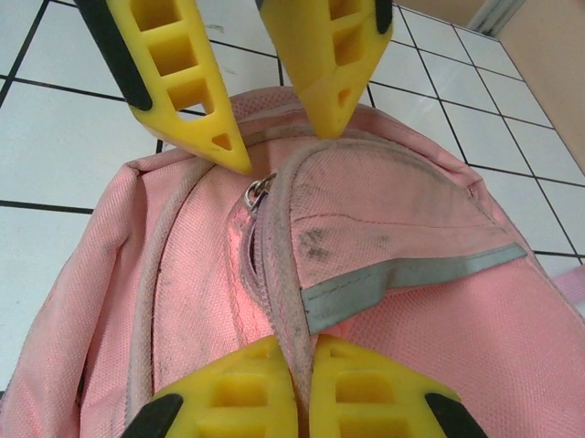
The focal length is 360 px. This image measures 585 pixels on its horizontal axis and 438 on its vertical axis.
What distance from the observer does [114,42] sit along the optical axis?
8.5cm

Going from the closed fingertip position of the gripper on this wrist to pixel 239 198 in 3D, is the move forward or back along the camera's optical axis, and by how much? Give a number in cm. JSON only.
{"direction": "forward", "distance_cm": 3.1}

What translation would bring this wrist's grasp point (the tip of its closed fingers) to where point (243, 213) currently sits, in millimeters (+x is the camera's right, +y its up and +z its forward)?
(-18, 38, 24)

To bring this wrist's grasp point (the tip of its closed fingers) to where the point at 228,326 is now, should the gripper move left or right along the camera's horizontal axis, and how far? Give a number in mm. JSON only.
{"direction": "left", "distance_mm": 20}

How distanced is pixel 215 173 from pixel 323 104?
0.045m

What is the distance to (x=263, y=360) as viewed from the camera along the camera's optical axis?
0.250 ft

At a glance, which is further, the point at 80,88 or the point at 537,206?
the point at 537,206

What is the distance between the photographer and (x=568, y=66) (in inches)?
20.54

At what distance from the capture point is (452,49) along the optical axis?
51.1cm

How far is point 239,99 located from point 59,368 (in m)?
0.115

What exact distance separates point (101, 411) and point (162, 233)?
0.056 meters

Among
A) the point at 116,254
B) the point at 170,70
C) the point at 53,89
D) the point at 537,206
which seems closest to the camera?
the point at 170,70

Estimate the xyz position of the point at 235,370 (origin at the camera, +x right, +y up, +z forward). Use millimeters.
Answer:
(-11, -29, 72)

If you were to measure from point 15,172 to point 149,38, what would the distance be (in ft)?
0.592

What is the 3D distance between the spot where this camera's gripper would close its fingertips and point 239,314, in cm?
2.1

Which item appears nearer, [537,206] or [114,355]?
[114,355]

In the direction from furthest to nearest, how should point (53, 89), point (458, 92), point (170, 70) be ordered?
1. point (458, 92)
2. point (53, 89)
3. point (170, 70)

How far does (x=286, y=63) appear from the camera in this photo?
126mm

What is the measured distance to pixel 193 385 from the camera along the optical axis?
67 mm

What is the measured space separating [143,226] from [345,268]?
88mm

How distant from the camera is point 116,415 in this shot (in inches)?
4.12

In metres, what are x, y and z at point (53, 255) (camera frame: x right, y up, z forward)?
(-0.131, -0.018, 0.196)

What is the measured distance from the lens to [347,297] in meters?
0.088

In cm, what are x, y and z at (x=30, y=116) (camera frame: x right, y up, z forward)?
(-17.2, 7.0, 23.4)

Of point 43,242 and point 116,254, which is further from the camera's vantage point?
point 43,242

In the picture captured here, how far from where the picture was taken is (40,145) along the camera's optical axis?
22.6 cm

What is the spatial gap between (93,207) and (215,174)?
12.8 cm
